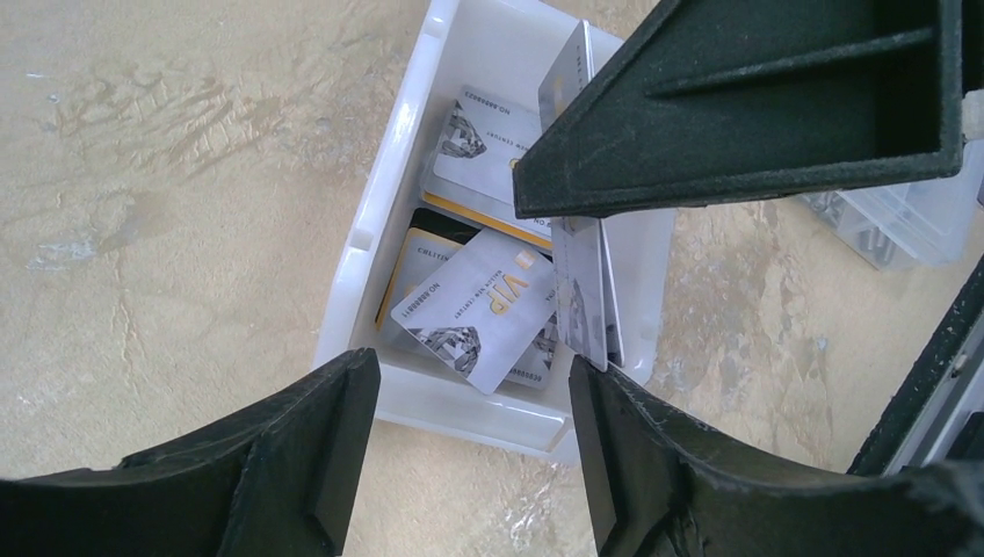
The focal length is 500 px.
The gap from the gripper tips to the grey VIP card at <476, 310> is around 7.5cm.
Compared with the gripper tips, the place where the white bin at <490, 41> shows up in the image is higher.
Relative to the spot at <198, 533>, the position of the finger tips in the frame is higher.
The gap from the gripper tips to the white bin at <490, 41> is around 15.1cm.
